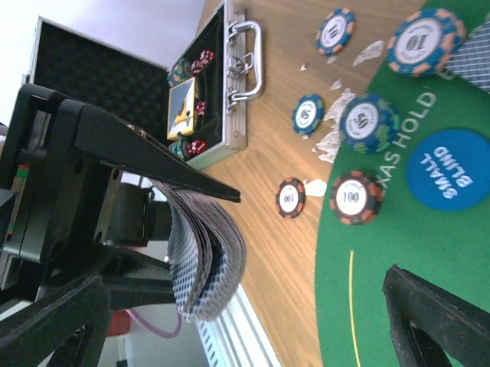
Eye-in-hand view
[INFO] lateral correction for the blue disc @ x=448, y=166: 11.8cm to the right
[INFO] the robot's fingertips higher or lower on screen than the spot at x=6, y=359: higher
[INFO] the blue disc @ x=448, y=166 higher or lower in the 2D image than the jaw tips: higher
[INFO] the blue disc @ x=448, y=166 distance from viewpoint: 17.4cm
